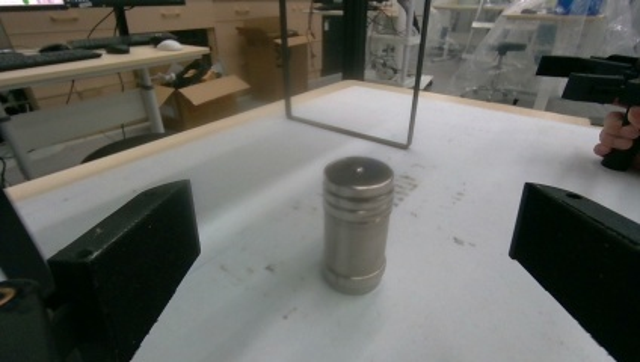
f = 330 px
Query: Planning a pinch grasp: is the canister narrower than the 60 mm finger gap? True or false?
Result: True
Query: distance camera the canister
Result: About 182 mm
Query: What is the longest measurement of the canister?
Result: About 86 mm
